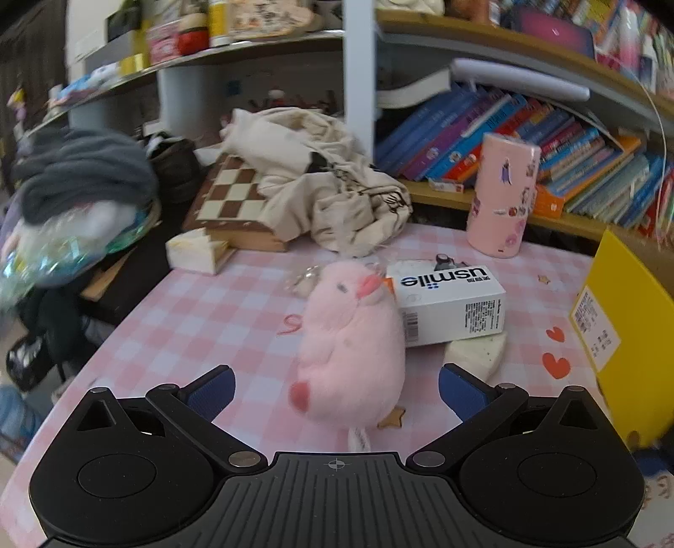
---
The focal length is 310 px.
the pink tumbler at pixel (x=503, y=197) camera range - 353 millimetres
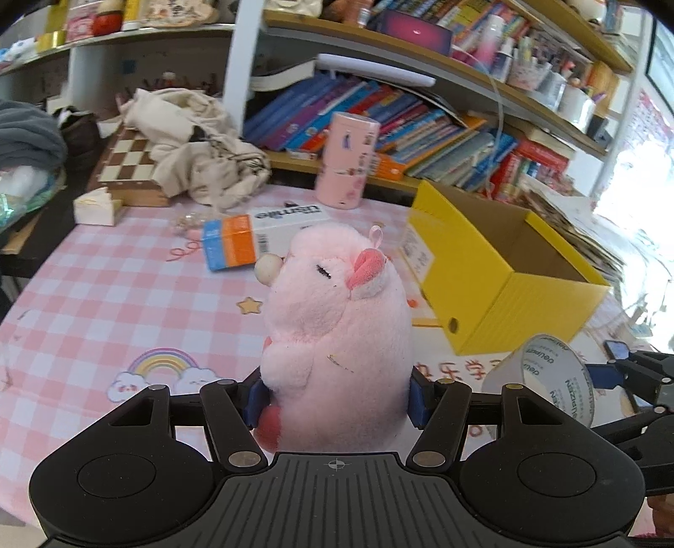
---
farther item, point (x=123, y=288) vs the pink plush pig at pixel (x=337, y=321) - Point (x=123, y=288)
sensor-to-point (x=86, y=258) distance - 306 millimetres
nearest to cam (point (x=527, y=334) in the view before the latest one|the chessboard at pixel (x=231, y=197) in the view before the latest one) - Point (x=527, y=334) in the view before the latest one
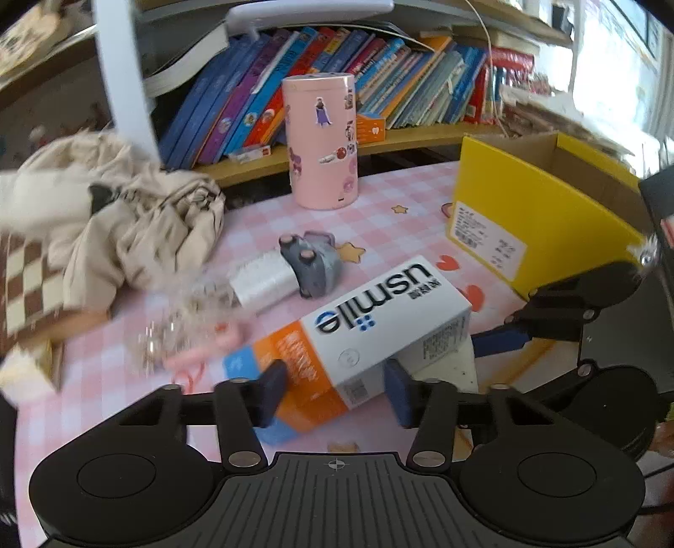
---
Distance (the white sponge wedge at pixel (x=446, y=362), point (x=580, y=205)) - 158 millimetres
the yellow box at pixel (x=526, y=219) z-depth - 231 millimetres
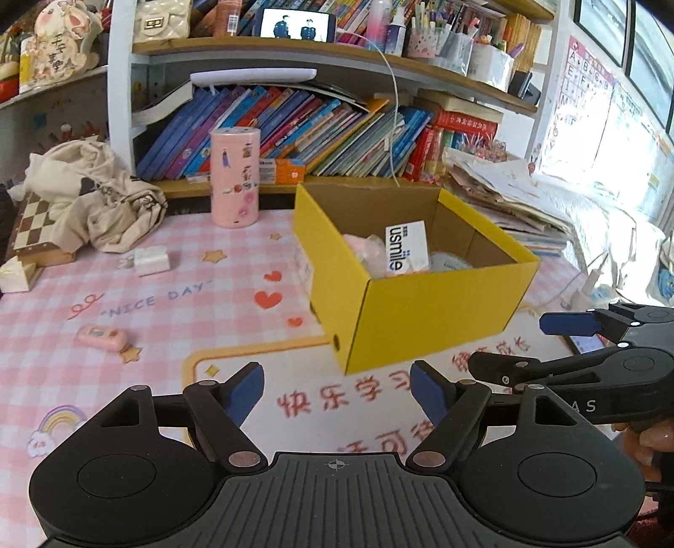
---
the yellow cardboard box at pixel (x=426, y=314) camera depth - 289 millimetres
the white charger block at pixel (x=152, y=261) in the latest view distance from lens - 374 millimetres
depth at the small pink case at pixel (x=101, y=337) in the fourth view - 265 millimetres
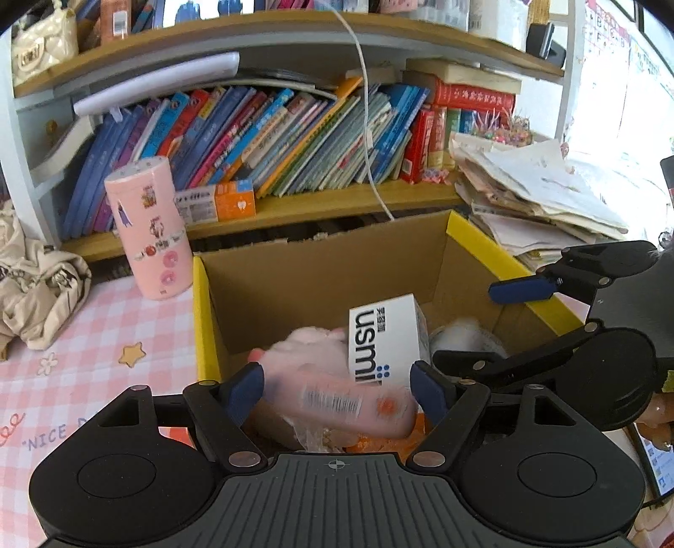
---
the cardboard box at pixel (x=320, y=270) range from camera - 269 millimetres
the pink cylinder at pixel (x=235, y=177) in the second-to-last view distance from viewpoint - 458 millimetres
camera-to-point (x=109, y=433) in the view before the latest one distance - 58 millimetres
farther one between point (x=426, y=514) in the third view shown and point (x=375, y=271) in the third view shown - Point (x=375, y=271) in the third view shown
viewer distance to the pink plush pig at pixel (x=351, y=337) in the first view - 181 millimetres
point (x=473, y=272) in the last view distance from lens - 276 millimetres
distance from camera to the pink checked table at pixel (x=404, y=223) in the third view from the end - 355 millimetres
